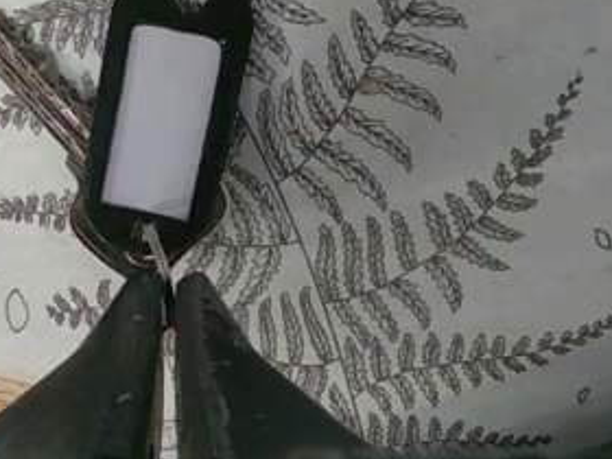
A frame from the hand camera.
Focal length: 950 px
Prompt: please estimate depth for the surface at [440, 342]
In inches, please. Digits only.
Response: 6.8

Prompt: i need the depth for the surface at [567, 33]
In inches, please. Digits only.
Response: 5.8

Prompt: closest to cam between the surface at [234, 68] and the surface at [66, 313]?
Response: surface at [234, 68]

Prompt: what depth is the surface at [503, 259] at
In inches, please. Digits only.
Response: 6.5

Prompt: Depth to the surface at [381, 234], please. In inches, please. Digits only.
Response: 6.4

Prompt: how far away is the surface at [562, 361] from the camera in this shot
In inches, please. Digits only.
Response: 6.8

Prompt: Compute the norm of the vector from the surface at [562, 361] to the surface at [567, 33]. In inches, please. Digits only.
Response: 2.3

